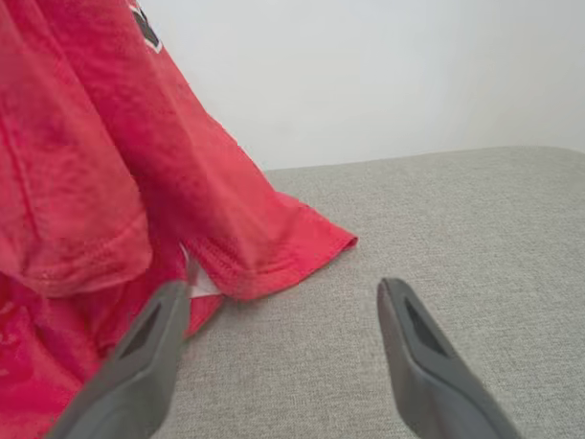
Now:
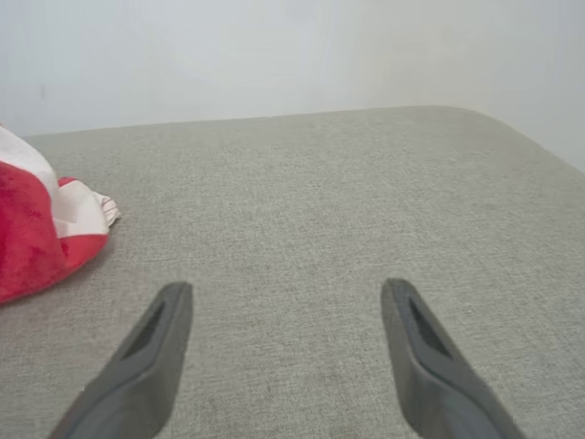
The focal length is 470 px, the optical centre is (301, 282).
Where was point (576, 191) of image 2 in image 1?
out of view
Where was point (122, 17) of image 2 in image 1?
[216, 73]
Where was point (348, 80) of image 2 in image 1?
[433, 123]
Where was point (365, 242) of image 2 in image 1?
[482, 302]
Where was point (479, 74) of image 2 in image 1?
[572, 110]
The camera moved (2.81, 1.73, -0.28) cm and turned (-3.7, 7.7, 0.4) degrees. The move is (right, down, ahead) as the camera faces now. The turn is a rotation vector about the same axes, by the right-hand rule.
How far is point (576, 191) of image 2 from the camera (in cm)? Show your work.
Same point in image 1: out of view, so can't triangulate
Depth ≈ 34.5 cm
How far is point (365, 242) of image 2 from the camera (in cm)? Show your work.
Same point in image 1: (482, 302)
Lens distortion: small
Corrected for the turn = (482, 302) rotated by (3.7, -7.7, -0.4) degrees = (413, 270)
Disparity in x = 413 − 365 = 48 px
Pixels from centre = 413 − 301 = 112 px
Depth = (focal length × move right − pixels from centre × move ahead) / disparity = (470 × 2.81 − 112 × (-0.28)) / 48 = (1320.7 − (-31.36)) / 48 = 1352.06 / 48 = 28.2 cm
